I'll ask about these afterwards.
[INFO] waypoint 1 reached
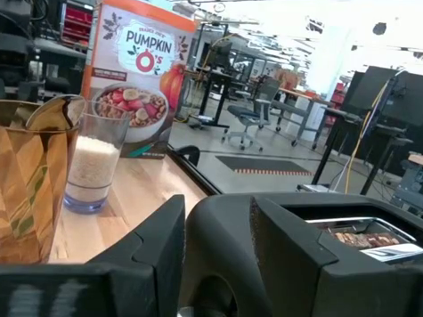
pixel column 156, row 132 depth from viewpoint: 0.6 m
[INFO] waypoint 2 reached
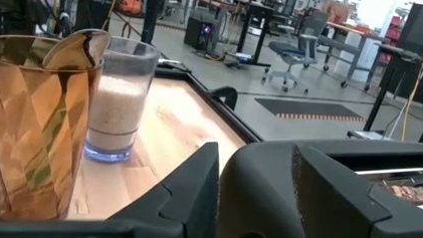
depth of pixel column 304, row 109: 4.1 m
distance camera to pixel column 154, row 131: 0.5 m
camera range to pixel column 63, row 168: 0.3 m
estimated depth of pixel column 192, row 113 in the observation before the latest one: 5.6 m
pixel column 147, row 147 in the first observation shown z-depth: 0.6 m
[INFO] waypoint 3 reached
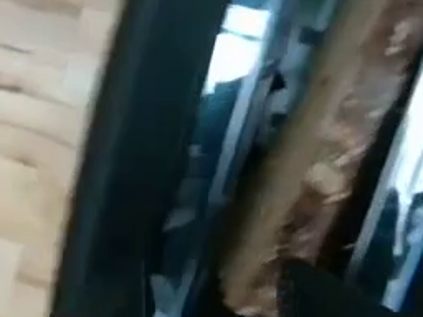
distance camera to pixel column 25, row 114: 0.3 m
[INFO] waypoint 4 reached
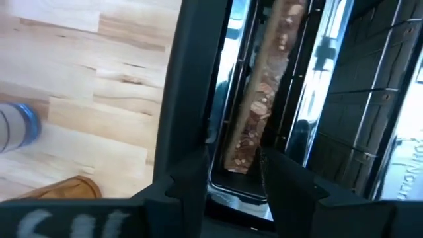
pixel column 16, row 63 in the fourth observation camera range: 0.3 m
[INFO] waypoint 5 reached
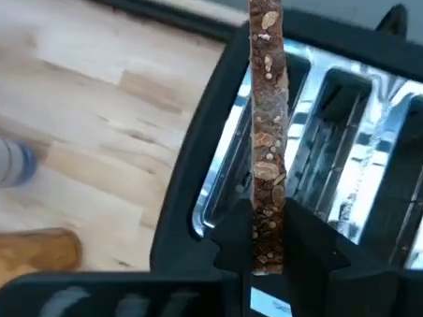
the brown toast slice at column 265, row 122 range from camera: 0.1 m
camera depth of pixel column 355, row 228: 0.2 m
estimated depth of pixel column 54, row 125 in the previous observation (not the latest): 0.3 m
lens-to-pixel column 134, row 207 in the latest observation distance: 0.4 m
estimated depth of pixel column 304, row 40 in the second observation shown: 4.4 m
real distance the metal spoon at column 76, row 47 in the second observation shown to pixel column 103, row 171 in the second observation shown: 0.2 m
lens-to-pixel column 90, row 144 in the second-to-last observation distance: 0.3 m
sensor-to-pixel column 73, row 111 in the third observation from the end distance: 0.3 m
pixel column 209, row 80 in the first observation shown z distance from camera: 5.1 m
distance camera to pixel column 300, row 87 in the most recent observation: 0.2 m
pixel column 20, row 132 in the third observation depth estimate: 0.3 m
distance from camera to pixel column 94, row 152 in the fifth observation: 0.4 m
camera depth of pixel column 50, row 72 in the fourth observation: 0.3 m
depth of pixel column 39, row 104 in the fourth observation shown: 0.3 m
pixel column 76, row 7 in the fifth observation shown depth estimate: 0.4 m
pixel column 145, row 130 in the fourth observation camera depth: 0.3 m
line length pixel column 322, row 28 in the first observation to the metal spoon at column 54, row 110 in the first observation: 6.0 m
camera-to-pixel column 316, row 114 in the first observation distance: 5.5 m
